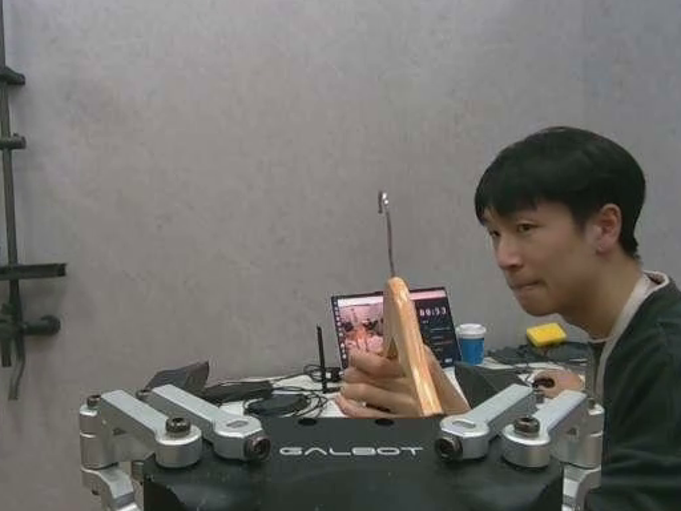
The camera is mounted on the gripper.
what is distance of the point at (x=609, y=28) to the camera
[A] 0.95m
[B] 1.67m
B
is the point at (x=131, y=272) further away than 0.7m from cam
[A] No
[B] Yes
B
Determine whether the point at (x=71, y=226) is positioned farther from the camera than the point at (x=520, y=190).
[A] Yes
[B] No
A
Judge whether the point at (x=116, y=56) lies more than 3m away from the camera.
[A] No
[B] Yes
A
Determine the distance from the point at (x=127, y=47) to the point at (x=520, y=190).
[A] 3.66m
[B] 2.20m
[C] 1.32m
C
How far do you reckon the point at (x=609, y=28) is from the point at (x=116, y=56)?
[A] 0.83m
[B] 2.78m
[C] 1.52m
C
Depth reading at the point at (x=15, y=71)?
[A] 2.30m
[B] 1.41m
B
